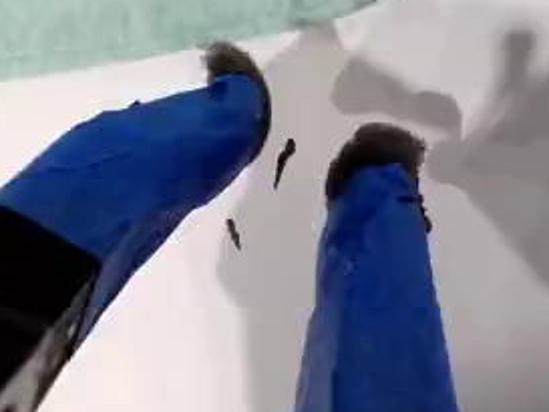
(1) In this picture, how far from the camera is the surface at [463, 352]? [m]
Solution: ~0.18 meters.
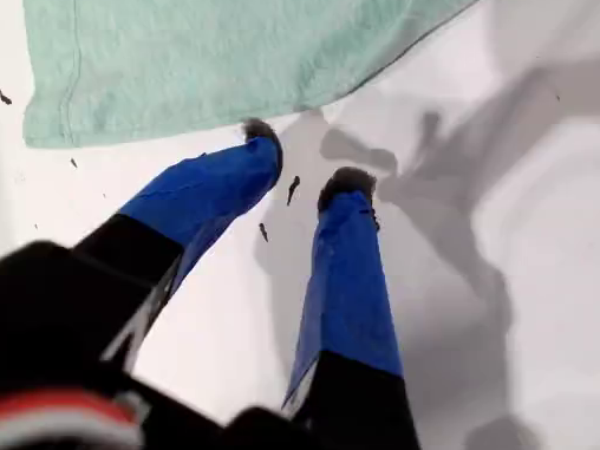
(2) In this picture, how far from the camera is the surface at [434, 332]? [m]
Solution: ~0.18 meters.
